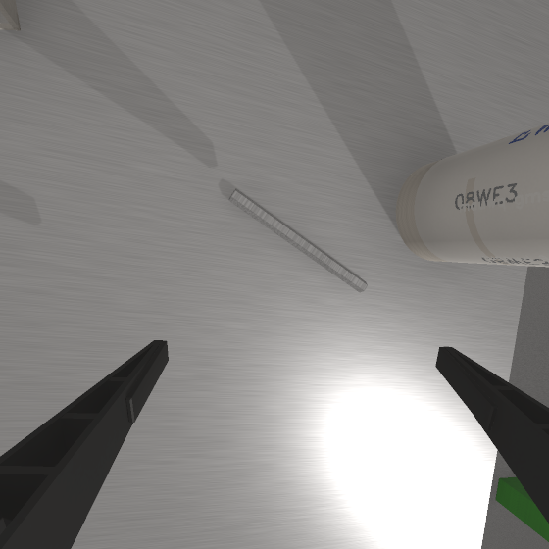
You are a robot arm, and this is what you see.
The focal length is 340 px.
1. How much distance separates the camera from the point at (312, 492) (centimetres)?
18.2 cm or so.
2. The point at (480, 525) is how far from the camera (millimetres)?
216 mm from the camera.
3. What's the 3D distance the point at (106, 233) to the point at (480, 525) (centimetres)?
Around 28.0 cm, point to point.
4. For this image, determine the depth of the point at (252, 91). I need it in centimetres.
Maybe 15.7 cm.
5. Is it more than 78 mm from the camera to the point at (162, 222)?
yes
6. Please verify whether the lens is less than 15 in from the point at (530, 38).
yes
